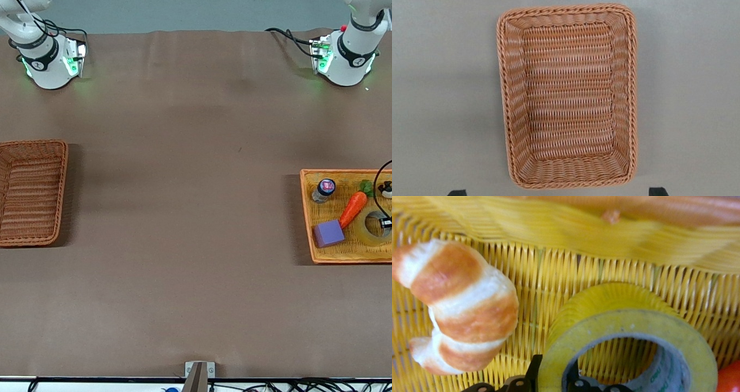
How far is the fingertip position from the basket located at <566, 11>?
Roughly 0.420 m.
